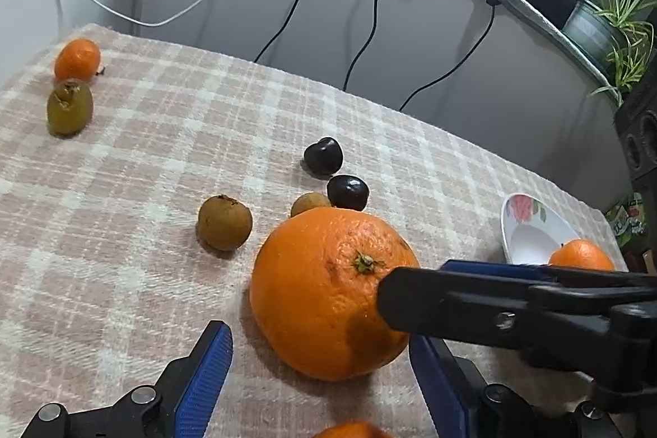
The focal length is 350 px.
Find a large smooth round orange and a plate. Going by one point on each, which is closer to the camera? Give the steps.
Large smooth round orange: pixel (320, 268), depth ≈ 12.0 cm
Plate: pixel (534, 231), depth ≈ 27.8 cm
Depths: 12.0 < 27.8
Answer: large smooth round orange
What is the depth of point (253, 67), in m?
0.278
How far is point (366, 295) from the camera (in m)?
0.118
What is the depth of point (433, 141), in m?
0.327
